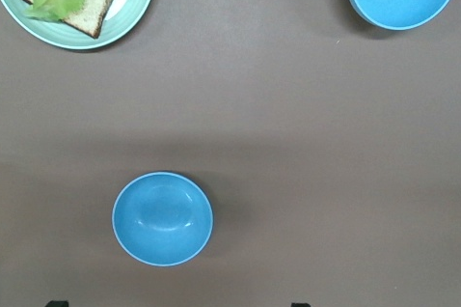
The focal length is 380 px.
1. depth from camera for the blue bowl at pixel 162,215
53.8 cm
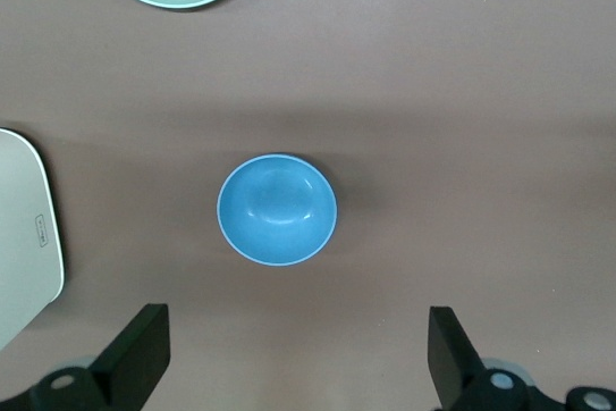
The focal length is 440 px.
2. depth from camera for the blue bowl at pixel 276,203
53.3 cm
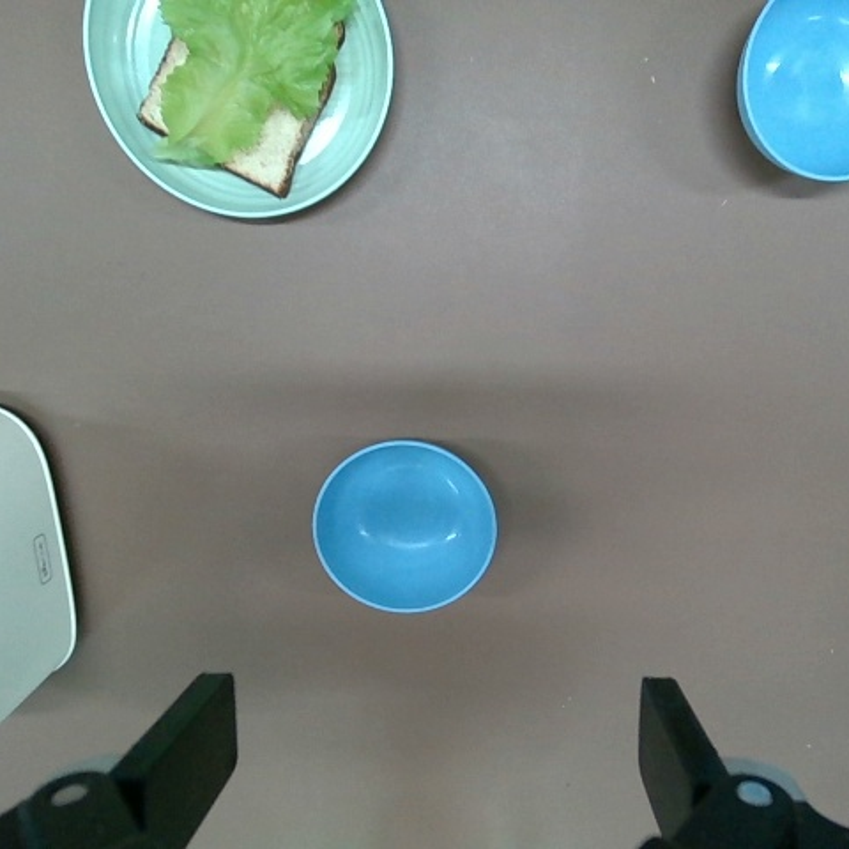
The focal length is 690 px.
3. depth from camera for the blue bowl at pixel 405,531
54.3 cm
